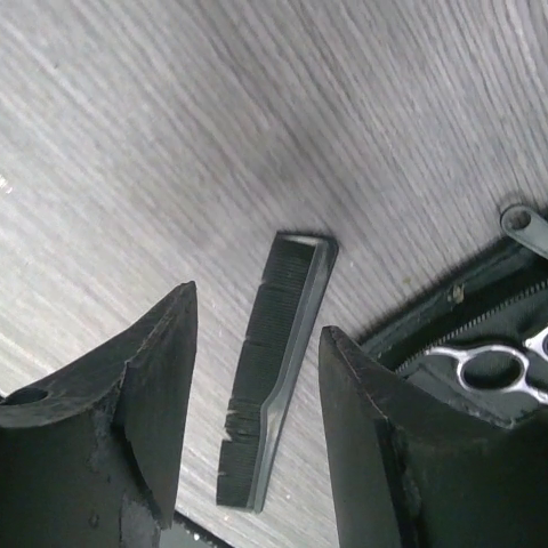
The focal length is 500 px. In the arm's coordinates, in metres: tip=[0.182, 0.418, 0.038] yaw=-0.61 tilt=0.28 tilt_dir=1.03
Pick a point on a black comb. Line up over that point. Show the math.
Black comb: at (299, 263)
Going straight down, the gripper lands at: (256, 286)
Offset right in the image: about 0.014 m
Offset up in the image: about 0.011 m
Image right, in the arm's axes = (cos(yaw), sin(yaw)) = (cos(-0.61), sin(-0.61)) = (0.820, -0.573)
Image up, in the arm's axes = (-sin(yaw), cos(yaw)) = (0.573, 0.820)
Move = offset right * image right + offset up * image up = 0.014 * (0.820, -0.573) + 0.011 * (0.573, 0.820) = (0.018, 0.001) m
Goal = tip + move = (0.182, 0.418) + (0.018, 0.001) = (0.200, 0.419) m
Distance to move = sqrt(0.018^2 + 0.001^2) = 0.018 m
Lined up before moving (within 0.02 m)? 0.018 < 0.02, so yes
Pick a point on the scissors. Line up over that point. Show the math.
Scissors: at (534, 343)
Going straight down, the gripper lands at: (256, 286)
Offset right in the image: about 0.095 m
Offset up in the image: about -0.014 m
Image right, in the arm's axes = (cos(yaw), sin(yaw)) = (cos(-0.61), sin(-0.61)) = (0.820, -0.573)
Image up, in the arm's axes = (-sin(yaw), cos(yaw)) = (0.573, 0.820)
Move = offset right * image right + offset up * image up = 0.095 * (0.820, -0.573) + (-0.014) * (0.573, 0.820) = (0.070, -0.066) m
Goal = tip + move = (0.182, 0.418) + (0.070, -0.066) = (0.252, 0.352) m
Distance to move = sqrt(0.070^2 + (-0.066)^2) = 0.096 m
Lined up before moving (within 0.02 m)? 0.096 >= 0.02, so no
